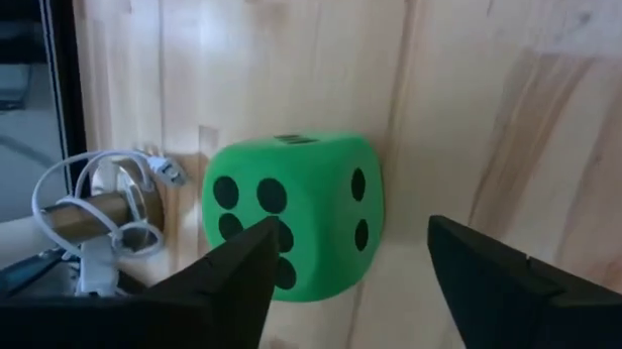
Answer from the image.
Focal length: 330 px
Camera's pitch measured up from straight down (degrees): 34 degrees
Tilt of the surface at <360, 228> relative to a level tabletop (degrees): 88 degrees
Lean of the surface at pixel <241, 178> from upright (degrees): 87 degrees
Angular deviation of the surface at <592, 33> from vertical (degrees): 90 degrees
